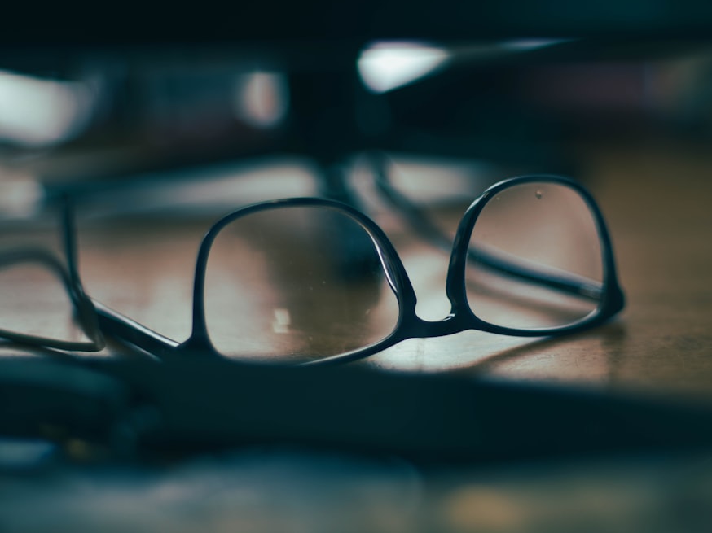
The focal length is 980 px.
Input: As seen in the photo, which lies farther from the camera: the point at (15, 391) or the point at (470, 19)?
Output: point at (470, 19)
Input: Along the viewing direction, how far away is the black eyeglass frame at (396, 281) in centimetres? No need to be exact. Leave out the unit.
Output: 26
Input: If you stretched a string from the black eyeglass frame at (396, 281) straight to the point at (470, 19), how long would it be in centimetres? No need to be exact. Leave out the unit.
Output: 7
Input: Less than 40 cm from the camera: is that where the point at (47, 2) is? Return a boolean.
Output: true
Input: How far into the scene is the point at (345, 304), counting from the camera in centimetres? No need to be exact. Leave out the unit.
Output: 28
